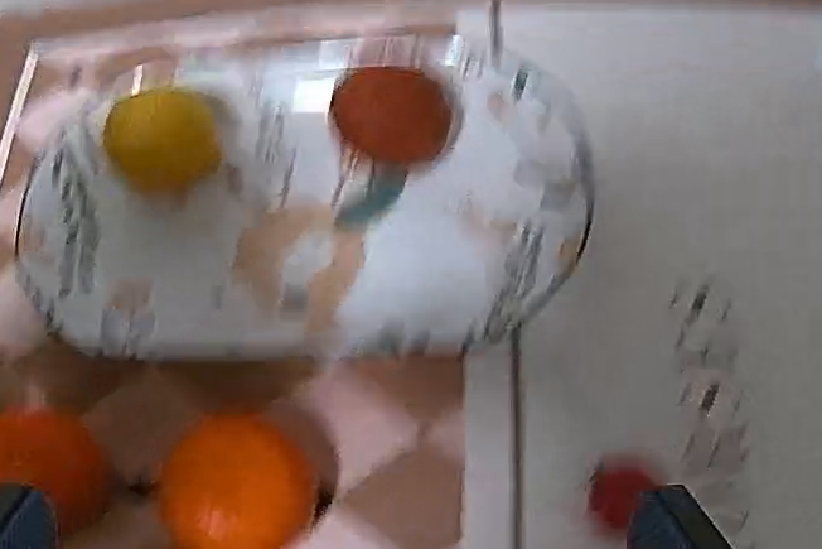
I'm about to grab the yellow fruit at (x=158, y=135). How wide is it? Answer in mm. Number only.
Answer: 52
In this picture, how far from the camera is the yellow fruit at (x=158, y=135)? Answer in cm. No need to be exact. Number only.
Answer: 34
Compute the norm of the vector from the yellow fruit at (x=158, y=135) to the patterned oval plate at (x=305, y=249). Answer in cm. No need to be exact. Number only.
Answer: 9
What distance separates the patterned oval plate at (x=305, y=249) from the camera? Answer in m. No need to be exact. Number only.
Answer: 0.36
